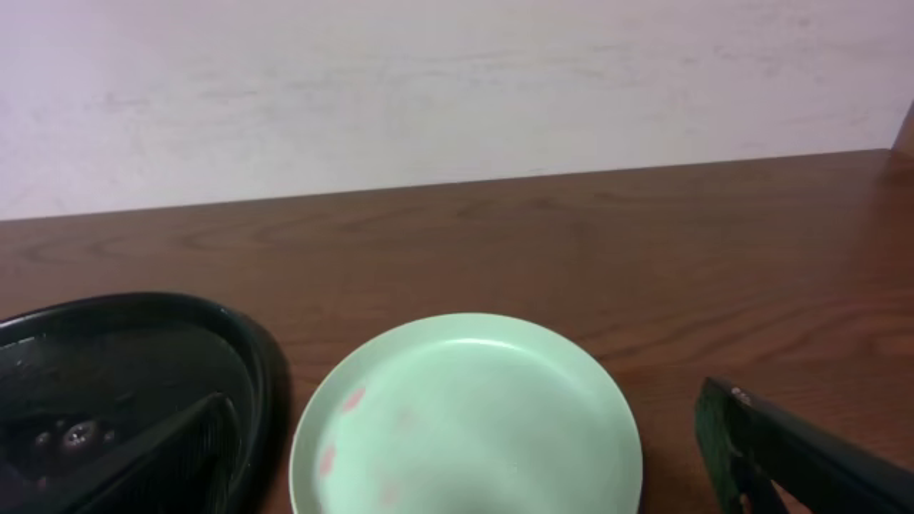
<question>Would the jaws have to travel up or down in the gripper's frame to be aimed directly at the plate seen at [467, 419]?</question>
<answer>Down.</answer>
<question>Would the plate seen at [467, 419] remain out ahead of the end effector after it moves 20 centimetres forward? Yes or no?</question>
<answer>No.</answer>
